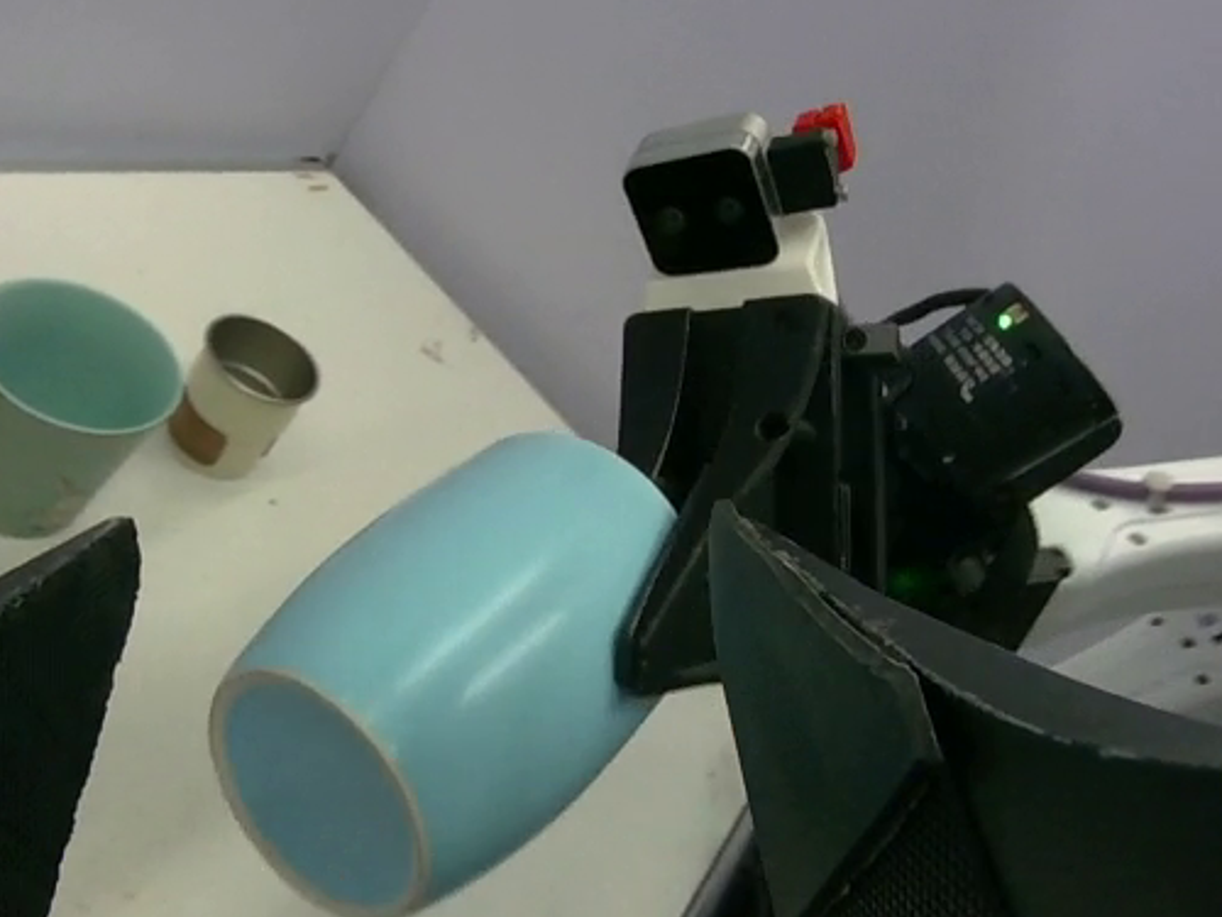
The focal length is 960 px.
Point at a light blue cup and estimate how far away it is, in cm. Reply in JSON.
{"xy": [421, 705], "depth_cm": 18.2}
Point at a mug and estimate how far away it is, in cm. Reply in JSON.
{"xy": [69, 380], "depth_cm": 52.7}
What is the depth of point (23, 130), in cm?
74.3
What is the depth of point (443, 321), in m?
0.934
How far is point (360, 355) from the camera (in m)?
0.810
